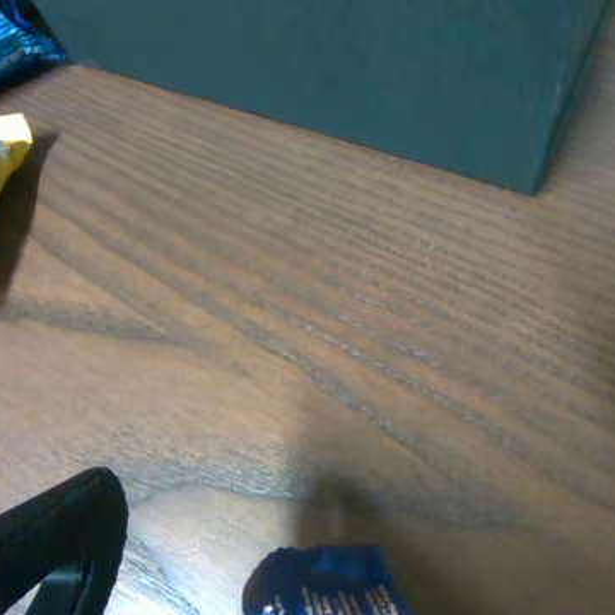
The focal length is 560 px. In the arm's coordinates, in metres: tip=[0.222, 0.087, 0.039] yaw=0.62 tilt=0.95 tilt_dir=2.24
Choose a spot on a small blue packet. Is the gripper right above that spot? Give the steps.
Small blue packet: at (322, 579)
Where the gripper would land: (401, 544)
Gap right in the image ≈ -0.016 m
Gap up in the image ≈ -0.009 m
Image right, in the arm's axes = (cos(yaw), sin(yaw)) = (cos(0.62), sin(0.62)) = (0.814, 0.581)
Image up, in the arm's axes = (-sin(yaw), cos(yaw)) = (-0.581, 0.814)
Move = gap right · image right + gap up · image up = -0.016 · (0.814, 0.581) + (-0.009) · (-0.581, 0.814) = (-0.008, -0.017) m
New position = tip + move = (0.222, 0.087) + (-0.008, -0.017) = (0.214, 0.070) m
Distance to move = √((-0.008)² + (-0.017)²) = 0.019 m
Lined up (within 0.02 m)? 0.019 < 0.02, so yes
